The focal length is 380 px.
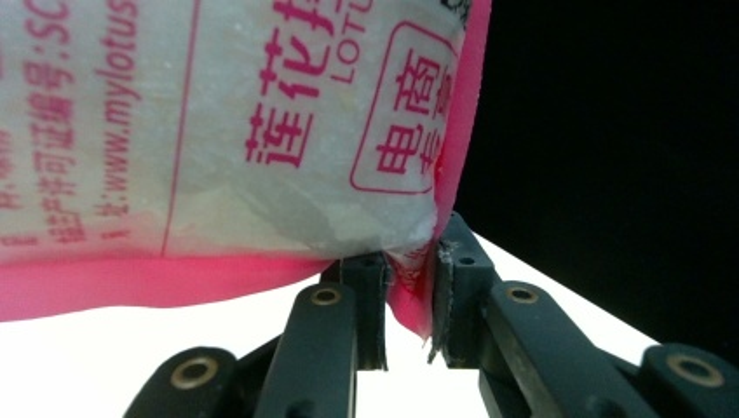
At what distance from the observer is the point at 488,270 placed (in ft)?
0.244

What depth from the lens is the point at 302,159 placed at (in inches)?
2.56

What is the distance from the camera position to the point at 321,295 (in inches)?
2.81

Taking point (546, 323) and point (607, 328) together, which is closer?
point (546, 323)

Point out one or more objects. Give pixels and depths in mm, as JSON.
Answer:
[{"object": "pouch", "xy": [216, 131], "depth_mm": 59}]

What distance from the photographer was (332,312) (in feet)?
0.215

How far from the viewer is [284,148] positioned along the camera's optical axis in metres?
0.063

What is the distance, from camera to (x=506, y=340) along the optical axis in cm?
6.3

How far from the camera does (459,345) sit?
78 millimetres

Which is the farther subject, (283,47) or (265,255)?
(265,255)

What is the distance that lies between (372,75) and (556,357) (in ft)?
0.169

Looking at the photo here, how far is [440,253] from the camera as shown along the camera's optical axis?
78 millimetres

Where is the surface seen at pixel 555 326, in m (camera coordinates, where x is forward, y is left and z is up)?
(0.061, -0.030, -0.019)

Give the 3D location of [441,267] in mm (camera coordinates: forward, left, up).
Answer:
(77, -15, -12)

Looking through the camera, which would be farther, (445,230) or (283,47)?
(445,230)

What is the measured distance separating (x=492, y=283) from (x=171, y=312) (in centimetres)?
16.8

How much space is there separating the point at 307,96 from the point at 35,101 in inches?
1.45

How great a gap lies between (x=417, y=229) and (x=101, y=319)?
0.552 feet
